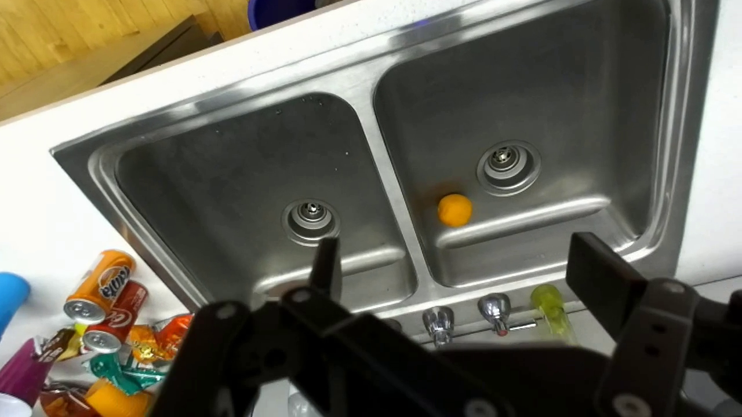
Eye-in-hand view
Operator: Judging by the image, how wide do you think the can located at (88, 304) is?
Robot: 5.7cm
